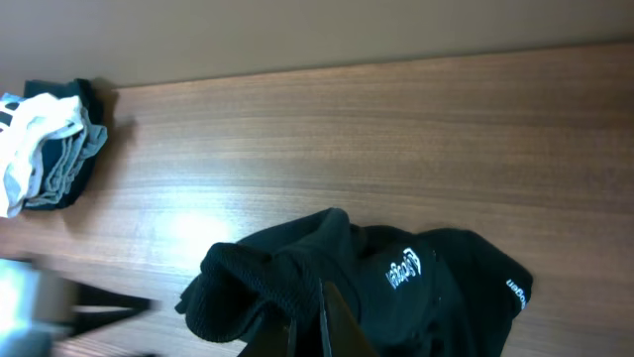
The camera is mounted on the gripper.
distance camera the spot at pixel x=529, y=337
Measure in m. 0.37
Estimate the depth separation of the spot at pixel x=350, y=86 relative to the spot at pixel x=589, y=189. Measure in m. 0.15
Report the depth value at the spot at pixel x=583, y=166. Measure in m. 0.42
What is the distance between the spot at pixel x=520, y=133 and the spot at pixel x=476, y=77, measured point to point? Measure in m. 0.11
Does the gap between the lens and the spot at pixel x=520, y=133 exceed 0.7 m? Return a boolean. false
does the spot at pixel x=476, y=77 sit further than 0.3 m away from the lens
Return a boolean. true
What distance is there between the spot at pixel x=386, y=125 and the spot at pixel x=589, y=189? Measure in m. 0.28
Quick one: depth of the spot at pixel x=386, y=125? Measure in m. 0.51
